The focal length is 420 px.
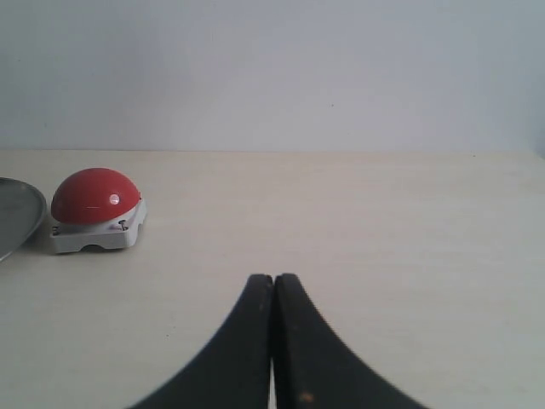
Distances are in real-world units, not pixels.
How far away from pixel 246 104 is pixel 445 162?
0.343 m

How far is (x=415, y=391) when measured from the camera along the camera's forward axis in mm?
328

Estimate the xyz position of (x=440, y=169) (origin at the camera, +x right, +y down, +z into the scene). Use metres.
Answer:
(0.271, -0.030, 0.675)

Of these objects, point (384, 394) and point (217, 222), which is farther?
point (217, 222)

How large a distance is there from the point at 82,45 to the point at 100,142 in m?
0.159

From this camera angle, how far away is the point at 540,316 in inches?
15.82

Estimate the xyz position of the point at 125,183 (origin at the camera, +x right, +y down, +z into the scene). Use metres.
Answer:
(-0.168, -0.005, 0.487)

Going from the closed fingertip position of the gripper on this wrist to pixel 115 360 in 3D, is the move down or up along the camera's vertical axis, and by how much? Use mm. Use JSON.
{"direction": "down", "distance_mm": 109}

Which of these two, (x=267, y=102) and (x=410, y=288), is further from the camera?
(x=267, y=102)

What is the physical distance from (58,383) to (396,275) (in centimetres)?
32.4

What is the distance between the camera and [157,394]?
2.50 inches

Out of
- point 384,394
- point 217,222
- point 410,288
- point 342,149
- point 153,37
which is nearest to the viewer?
point 384,394

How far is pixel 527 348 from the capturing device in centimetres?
36.9

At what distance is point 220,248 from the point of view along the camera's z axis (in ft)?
1.573

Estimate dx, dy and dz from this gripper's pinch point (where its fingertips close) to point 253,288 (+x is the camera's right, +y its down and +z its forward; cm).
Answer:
(-0.4, -0.7, -1.4)

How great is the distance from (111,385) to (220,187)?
321 millimetres

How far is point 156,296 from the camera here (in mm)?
410

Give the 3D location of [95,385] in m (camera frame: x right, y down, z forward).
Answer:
(-0.135, 0.152, 0.325)

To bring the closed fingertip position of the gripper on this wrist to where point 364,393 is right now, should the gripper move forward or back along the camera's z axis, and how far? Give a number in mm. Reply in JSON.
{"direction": "back", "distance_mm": 56}

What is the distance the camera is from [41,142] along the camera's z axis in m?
0.714

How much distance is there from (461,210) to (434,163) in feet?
0.480

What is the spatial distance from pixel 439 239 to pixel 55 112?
61.0 cm

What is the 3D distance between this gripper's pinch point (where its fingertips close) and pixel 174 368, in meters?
0.260

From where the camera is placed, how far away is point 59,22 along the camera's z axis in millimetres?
618

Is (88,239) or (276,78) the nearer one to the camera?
(88,239)

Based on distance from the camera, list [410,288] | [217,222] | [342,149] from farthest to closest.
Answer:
[342,149] → [217,222] → [410,288]

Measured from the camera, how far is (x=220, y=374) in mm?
70
